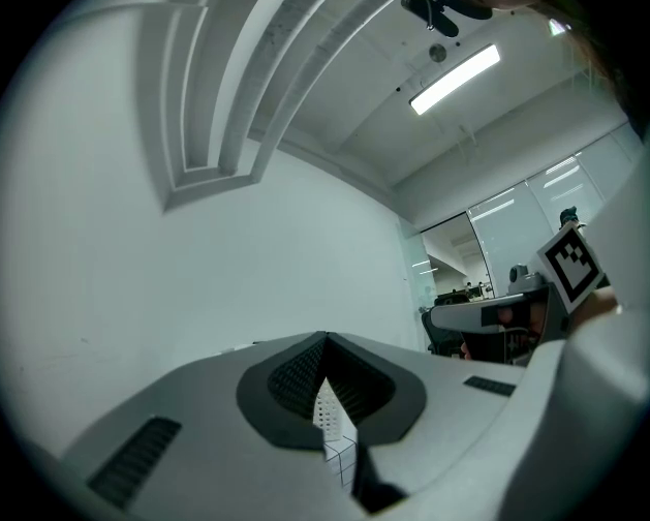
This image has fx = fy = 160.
(1) Is the spot at [390, 124] more in the foreground than the spot at [189, 295]? Write 1 for yes and 0 for no.
Solution: 0
(2) Which one is more in the foreground, the spot at [384, 148] or the spot at [278, 182]?
Solution: Comparing how far the spot at [384, 148] and the spot at [278, 182] are from the camera, the nearer is the spot at [278, 182].
(3) In this image, which is closer: the spot at [311, 196] or the spot at [455, 312]?
Solution: Comparing the spot at [311, 196] with the spot at [455, 312], the nearer to the camera is the spot at [455, 312].
